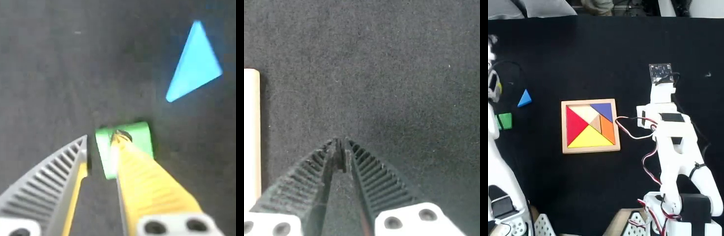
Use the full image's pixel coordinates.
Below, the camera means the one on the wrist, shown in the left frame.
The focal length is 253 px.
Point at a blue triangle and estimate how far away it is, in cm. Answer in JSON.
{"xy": [196, 65], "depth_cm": 14.3}
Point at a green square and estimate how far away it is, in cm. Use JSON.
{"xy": [139, 135], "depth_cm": 16.0}
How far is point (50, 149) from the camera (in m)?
0.17
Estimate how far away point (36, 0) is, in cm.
14.0
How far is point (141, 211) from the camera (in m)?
0.08
